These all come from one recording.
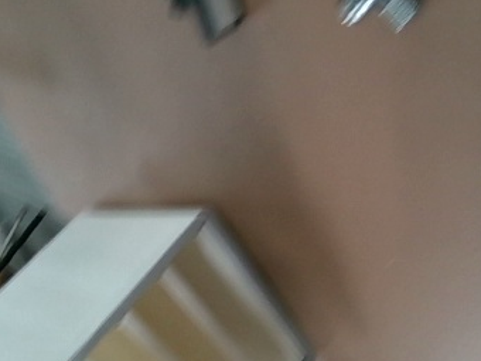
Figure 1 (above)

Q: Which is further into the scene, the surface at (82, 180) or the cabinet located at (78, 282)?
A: The surface at (82, 180) sits farther back.
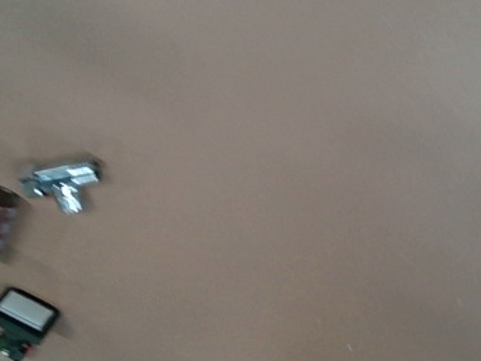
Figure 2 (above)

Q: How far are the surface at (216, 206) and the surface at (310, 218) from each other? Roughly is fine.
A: I'd say 7 cm.
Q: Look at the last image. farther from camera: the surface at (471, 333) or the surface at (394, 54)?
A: The surface at (471, 333), it's more distant.
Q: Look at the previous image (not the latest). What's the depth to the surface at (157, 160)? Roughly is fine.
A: Looks like 65 cm.
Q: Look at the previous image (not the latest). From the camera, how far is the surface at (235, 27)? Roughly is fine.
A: 43 cm or so.
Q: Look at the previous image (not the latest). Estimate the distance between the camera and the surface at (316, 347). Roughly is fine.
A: Estimated at 72 cm.
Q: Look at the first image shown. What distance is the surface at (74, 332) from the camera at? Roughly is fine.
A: That's 57 cm.
